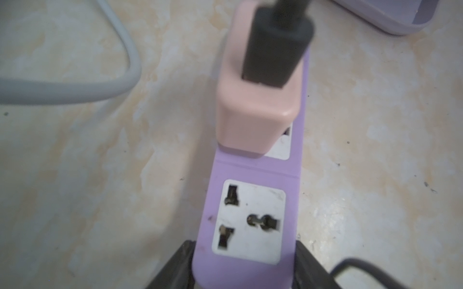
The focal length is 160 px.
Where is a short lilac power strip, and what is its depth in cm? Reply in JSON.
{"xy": [219, 271], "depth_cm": 7.1}
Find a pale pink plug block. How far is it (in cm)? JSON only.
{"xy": [258, 109], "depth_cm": 5.7}
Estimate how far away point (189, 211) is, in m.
0.101
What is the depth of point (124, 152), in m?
0.106
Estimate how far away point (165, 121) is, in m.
0.115
